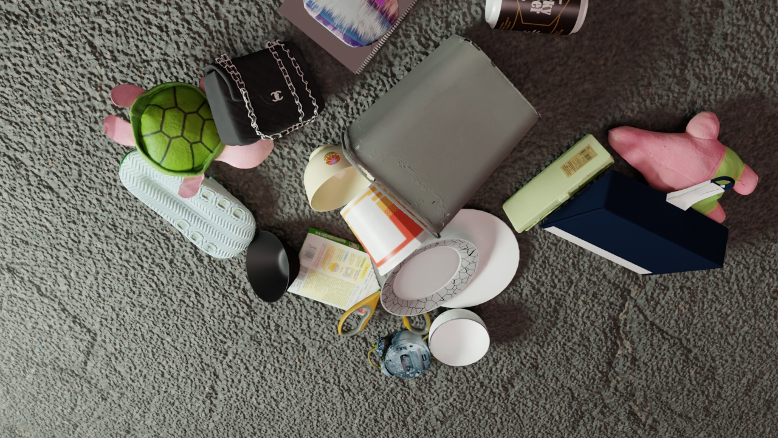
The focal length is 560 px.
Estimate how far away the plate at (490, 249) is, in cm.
100.5
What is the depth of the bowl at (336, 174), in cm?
89.0
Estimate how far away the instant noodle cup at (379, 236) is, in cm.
90.7
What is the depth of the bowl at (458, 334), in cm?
105.4
